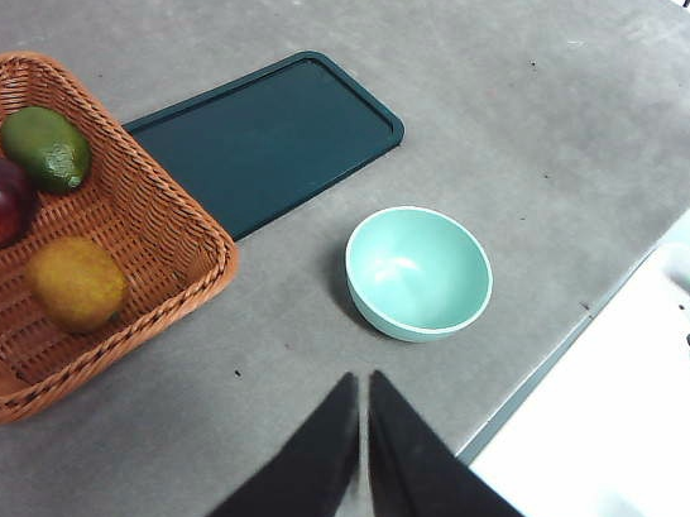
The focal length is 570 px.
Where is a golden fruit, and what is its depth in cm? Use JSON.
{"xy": [75, 281], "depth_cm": 39.1}
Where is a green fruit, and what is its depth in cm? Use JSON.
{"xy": [46, 148], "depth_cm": 44.2}
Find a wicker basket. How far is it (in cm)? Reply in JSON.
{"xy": [192, 244], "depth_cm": 43.6}
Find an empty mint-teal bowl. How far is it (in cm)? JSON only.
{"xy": [418, 271], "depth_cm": 51.5}
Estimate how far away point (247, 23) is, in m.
0.675
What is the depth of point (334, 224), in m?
0.532
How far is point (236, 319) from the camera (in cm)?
45.8
